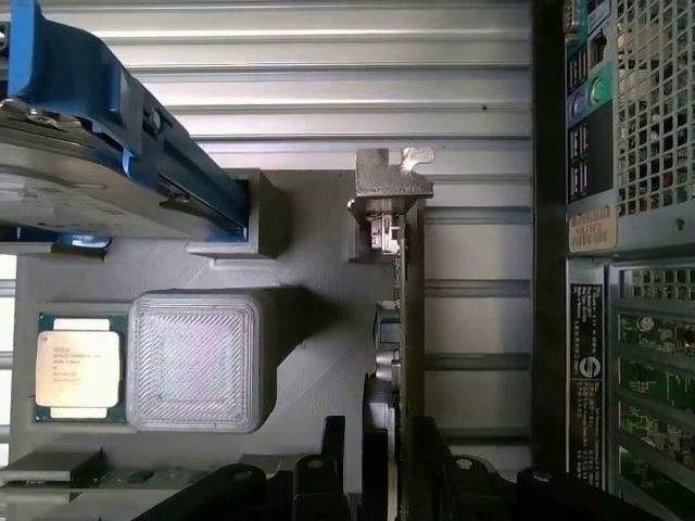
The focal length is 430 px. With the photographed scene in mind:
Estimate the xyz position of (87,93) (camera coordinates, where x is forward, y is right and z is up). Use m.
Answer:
(0.076, -0.046, 0.031)

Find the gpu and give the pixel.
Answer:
(411, 293)

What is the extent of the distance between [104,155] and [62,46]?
30 mm

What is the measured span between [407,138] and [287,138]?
0.219 ft

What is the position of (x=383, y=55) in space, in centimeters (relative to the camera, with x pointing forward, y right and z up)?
(23.8, 2.1, 11.8)

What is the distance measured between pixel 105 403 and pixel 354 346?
0.127 meters

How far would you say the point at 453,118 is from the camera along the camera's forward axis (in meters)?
0.235

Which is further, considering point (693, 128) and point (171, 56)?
point (171, 56)

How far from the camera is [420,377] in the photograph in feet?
0.741

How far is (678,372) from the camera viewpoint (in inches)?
6.65

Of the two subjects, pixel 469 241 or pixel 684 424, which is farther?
pixel 469 241

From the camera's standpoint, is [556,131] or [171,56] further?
[171,56]

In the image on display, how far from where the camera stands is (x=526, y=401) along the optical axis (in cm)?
22.7

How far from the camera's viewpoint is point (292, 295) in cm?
22.6

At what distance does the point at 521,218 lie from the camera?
232mm

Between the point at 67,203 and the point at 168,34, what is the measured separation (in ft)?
0.490

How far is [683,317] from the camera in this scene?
163mm

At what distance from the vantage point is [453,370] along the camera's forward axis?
22.9 cm
